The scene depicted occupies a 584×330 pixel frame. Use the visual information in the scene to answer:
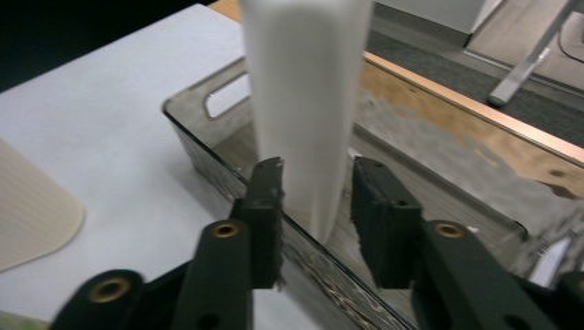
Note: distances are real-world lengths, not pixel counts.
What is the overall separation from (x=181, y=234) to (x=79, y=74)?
0.918 ft

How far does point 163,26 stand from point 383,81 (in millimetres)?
353

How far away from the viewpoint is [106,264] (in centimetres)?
23.3

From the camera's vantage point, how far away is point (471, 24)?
138.4cm

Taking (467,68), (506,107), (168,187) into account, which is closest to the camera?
(168,187)

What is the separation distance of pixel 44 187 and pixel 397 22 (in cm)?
174.3

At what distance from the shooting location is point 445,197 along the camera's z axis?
0.26m

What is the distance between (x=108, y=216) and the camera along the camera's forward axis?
0.26 metres

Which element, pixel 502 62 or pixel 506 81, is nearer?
pixel 506 81

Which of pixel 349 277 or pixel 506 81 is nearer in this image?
pixel 349 277

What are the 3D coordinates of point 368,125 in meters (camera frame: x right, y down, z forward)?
(0.077, -0.039, 0.300)

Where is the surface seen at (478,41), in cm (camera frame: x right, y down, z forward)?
(92.7, -60.9, 147.1)

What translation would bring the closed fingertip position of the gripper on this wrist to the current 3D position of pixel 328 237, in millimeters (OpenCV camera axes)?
(20, 51, 124)

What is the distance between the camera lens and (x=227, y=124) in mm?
290

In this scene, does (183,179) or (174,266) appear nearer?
(174,266)

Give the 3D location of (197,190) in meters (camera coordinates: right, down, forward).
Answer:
(-0.085, 0.023, 0.270)

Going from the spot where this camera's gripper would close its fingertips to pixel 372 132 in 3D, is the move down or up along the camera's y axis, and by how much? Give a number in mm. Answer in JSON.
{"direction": "up", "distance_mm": 39}

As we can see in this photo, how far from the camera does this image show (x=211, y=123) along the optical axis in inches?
10.75

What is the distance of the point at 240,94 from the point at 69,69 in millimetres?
234

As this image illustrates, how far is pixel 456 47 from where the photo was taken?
144.6 centimetres

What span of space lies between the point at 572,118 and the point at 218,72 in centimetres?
146.7

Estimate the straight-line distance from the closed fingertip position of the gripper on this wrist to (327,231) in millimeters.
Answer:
125

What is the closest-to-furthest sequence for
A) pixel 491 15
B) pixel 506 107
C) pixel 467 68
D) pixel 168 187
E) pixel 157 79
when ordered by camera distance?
pixel 168 187 < pixel 157 79 < pixel 506 107 < pixel 467 68 < pixel 491 15

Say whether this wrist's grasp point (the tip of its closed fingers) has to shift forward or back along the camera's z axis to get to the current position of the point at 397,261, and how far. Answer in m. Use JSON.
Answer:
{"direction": "back", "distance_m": 0.036}

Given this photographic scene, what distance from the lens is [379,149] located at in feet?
0.95

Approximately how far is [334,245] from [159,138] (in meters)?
0.21

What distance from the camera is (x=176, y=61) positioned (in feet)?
1.27
